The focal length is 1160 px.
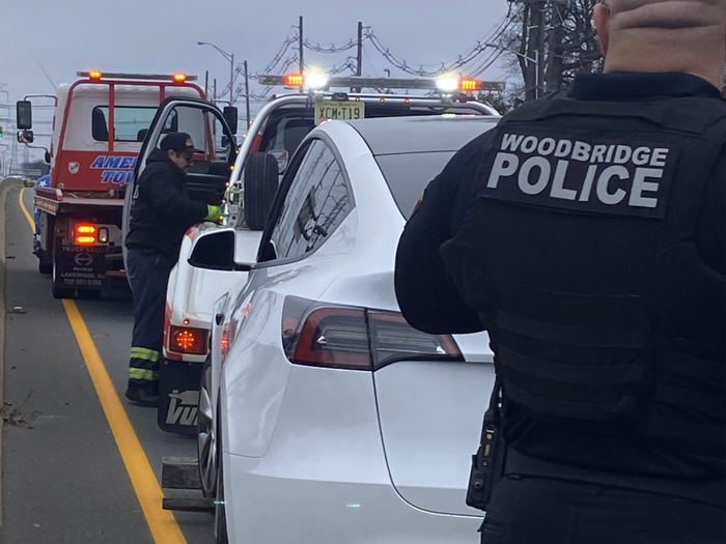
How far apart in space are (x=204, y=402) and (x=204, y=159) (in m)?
9.78

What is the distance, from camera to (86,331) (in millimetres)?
11633

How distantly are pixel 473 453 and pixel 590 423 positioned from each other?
3.30ft

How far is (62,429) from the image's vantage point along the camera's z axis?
24.5ft

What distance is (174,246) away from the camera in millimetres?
8445

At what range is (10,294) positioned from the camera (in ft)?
46.5

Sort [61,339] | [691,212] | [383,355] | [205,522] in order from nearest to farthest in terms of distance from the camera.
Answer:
1. [691,212]
2. [383,355]
3. [205,522]
4. [61,339]

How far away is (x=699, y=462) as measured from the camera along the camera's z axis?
1910 millimetres

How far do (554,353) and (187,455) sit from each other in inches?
202

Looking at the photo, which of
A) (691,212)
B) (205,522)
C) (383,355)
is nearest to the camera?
(691,212)

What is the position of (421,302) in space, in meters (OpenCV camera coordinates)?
(0.12, 0.06, 2.32)

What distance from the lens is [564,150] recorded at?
6.56 feet

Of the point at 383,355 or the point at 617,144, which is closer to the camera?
the point at 617,144

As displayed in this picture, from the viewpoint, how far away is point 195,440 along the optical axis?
732 centimetres

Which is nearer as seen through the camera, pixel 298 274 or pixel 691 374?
pixel 691 374

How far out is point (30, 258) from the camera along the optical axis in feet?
61.1

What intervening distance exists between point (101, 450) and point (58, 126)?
29.0ft

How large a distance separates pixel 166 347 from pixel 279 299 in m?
3.32

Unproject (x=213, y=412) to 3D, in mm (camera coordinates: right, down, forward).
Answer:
(-549, 517, 4250)

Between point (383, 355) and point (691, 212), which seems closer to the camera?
point (691, 212)

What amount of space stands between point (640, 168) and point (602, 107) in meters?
0.15

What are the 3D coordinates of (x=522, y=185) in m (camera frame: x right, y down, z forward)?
(0.28, -0.15, 2.03)

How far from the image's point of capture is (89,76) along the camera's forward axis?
14.8 metres
